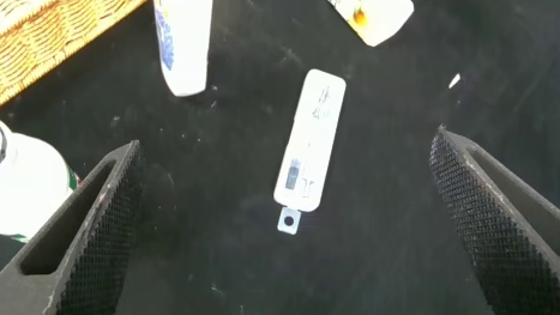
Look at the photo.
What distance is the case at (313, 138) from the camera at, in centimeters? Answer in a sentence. The z-distance from the camera to the case at (313, 138) is 32.8 centimeters.
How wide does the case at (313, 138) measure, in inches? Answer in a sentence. From the image, the width of the case at (313, 138) is estimated at 1.5 inches.
